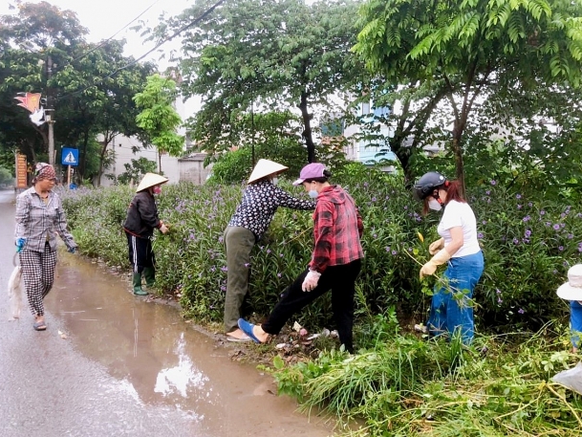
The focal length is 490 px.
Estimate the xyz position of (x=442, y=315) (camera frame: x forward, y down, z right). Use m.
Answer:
(3.88, 0.76, 1.19)

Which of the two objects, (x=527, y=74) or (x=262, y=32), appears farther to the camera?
(x=262, y=32)

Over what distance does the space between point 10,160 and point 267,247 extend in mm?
43152

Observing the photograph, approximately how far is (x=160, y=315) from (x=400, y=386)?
127 inches

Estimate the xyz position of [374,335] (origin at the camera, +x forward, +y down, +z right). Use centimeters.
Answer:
(396, 94, 67)

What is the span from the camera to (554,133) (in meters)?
6.39

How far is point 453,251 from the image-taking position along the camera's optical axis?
348 cm

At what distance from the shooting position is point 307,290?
369 centimetres

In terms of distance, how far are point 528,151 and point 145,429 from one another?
5662mm

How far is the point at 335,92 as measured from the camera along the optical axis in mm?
9329

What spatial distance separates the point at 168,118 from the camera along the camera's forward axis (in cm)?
1864

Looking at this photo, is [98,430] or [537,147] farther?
[537,147]

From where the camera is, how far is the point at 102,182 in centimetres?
3664

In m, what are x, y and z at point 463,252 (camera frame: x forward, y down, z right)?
(3.64, 0.25, 1.28)

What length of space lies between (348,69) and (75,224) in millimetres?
7215

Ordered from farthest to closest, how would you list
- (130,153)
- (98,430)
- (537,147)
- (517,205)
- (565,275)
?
(130,153) > (537,147) > (517,205) > (565,275) > (98,430)

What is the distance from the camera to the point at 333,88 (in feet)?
30.1

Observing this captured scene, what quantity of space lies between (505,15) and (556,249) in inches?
83.6

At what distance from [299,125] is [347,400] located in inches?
322

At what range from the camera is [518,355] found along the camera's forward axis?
3320 millimetres

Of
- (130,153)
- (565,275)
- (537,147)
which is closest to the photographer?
(565,275)

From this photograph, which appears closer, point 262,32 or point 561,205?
point 561,205

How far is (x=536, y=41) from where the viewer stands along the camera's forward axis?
180 inches
